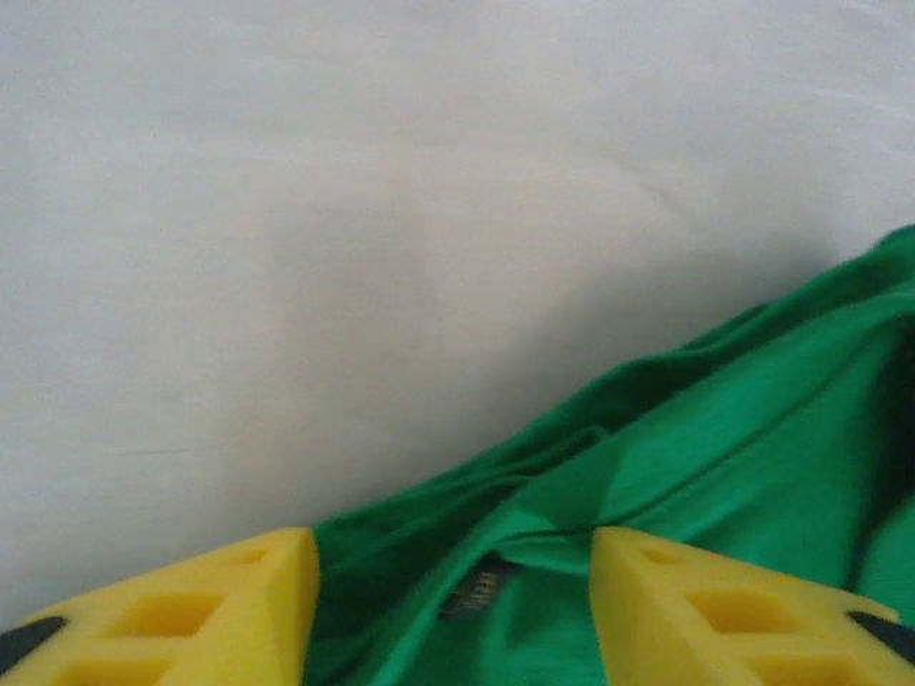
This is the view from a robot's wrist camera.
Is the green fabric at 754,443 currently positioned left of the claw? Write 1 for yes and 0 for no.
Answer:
0
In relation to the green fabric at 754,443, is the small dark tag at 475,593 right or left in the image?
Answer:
left
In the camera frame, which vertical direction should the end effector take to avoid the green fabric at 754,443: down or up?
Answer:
down
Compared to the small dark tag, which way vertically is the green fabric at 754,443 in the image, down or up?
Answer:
up
